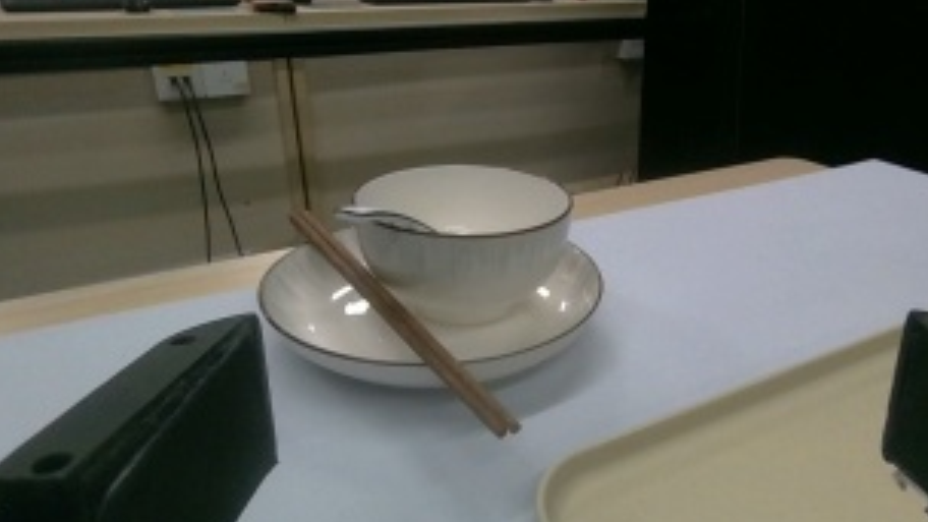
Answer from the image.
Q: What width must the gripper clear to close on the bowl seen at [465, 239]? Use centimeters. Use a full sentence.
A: The true width of the bowl seen at [465, 239] is 10.3 centimeters.
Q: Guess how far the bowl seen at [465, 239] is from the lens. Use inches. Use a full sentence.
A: Seen from the camera, the bowl seen at [465, 239] lies at a depth of 12.0 inches.
